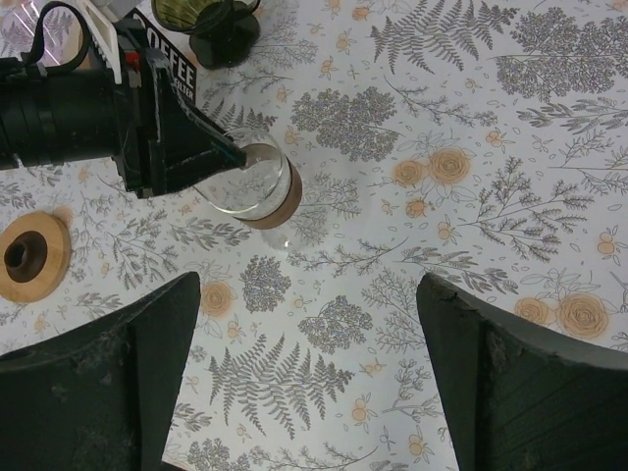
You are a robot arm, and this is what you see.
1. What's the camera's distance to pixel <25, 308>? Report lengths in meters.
0.50 meters, roughly.
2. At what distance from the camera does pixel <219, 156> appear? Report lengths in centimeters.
It's about 30 centimeters away.
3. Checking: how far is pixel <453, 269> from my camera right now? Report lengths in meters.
Depth: 0.37 meters.
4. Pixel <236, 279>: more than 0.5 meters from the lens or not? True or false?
False.
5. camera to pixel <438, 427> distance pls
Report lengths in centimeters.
35 centimeters.
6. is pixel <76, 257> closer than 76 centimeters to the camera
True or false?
True.
